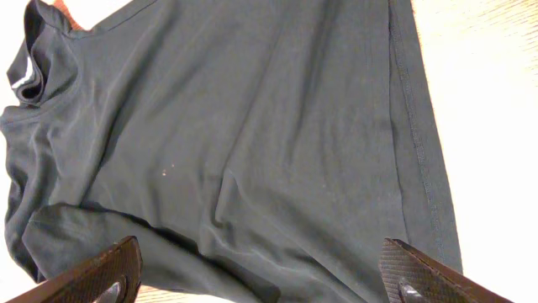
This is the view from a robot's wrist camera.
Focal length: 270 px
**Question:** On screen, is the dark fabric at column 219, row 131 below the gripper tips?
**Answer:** no

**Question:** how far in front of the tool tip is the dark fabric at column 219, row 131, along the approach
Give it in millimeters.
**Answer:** 216

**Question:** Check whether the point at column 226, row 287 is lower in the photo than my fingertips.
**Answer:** yes

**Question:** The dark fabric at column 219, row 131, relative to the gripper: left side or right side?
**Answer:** left

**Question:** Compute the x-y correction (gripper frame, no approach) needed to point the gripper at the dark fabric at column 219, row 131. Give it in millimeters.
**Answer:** 54 to the left; 37 down

